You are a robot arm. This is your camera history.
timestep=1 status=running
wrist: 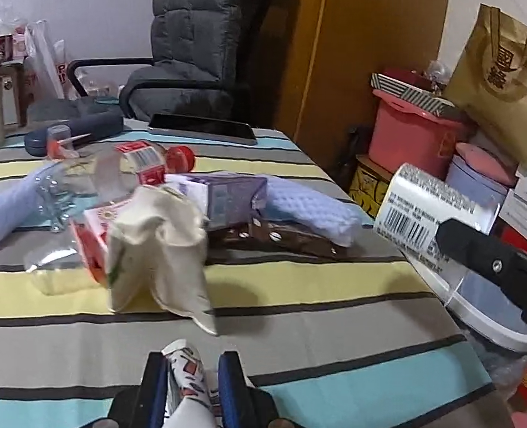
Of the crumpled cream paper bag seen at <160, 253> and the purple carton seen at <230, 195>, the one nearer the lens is the crumpled cream paper bag.
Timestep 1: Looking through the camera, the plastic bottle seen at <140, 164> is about 0.251 m away.
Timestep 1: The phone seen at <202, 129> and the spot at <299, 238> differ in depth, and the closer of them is the spot at <299, 238>.
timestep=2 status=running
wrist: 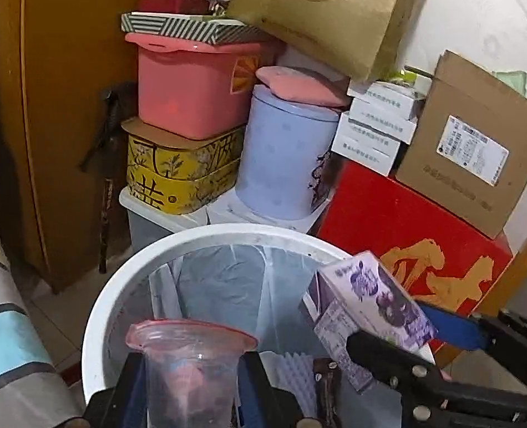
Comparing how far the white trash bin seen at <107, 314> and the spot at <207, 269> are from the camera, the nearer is the white trash bin seen at <107, 314>.
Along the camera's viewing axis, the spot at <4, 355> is 0.134 m out.
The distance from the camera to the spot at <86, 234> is 0.736 m.
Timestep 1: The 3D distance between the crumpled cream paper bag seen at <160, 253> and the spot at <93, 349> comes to 0.074 m.
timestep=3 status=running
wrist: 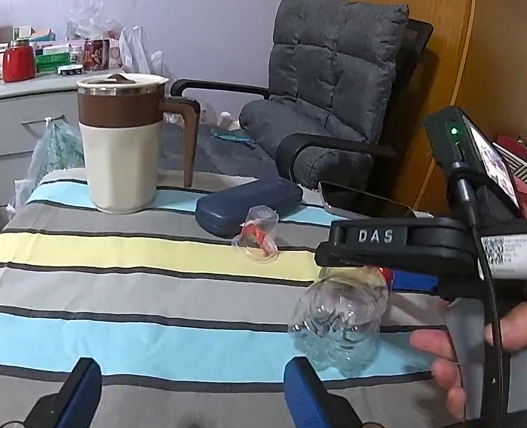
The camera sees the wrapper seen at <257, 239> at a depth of 0.306 m.
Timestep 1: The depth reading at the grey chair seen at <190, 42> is 0.683 m.
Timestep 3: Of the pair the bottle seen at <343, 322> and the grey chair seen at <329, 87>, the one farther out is the grey chair.
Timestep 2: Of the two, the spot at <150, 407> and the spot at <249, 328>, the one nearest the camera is the spot at <150, 407>.
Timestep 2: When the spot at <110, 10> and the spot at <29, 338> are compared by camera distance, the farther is the spot at <110, 10>.
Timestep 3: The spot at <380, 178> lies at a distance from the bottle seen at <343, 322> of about 0.563 m.
